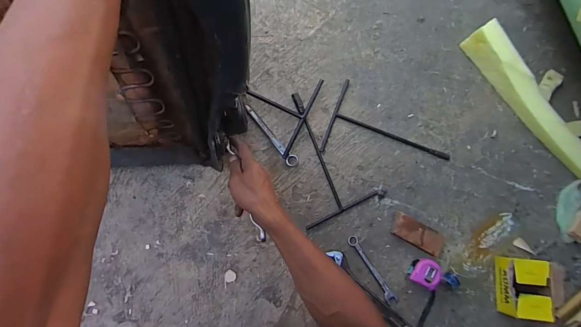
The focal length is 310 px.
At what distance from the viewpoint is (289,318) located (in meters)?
0.630

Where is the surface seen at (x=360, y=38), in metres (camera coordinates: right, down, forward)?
(0.167, -0.298, 0.736)

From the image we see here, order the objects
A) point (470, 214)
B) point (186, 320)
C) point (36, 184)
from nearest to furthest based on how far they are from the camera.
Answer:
point (36, 184) < point (186, 320) < point (470, 214)

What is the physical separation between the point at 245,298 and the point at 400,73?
0.613 metres

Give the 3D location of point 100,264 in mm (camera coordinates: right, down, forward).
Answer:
(-381, 204, 610)

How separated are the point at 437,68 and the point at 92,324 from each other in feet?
3.047

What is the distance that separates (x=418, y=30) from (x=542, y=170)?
0.444 meters

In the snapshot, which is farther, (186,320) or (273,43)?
(273,43)

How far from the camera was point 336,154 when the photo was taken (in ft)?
2.257

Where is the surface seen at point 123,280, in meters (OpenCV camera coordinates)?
(-0.337, 0.237, 0.612)

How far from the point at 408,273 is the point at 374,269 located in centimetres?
7.2

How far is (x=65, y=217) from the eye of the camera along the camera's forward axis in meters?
0.163

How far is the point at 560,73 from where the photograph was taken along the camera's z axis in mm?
752

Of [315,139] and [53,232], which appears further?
[315,139]

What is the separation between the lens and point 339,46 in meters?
0.727

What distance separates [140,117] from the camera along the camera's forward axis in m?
0.460

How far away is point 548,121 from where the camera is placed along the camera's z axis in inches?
27.48

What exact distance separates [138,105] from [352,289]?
40.0 centimetres

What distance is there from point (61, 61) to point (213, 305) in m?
0.570

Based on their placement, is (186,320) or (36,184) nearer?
(36,184)

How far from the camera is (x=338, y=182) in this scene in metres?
0.681

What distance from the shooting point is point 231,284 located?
2.059 ft

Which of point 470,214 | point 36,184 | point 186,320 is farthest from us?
point 470,214
